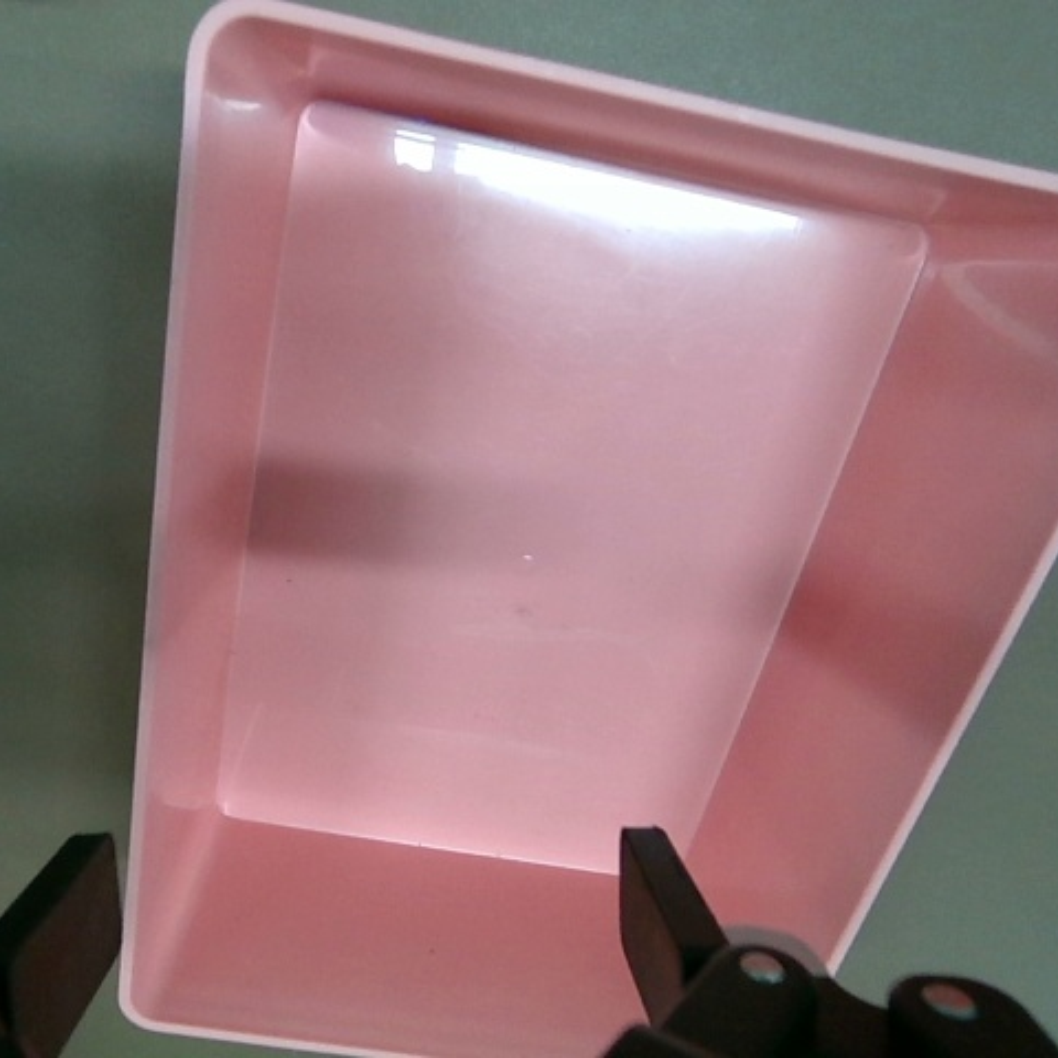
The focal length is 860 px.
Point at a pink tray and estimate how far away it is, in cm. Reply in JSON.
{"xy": [638, 441], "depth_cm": 31.9}
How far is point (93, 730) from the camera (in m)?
0.37
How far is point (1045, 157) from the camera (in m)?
0.28
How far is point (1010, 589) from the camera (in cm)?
23.7
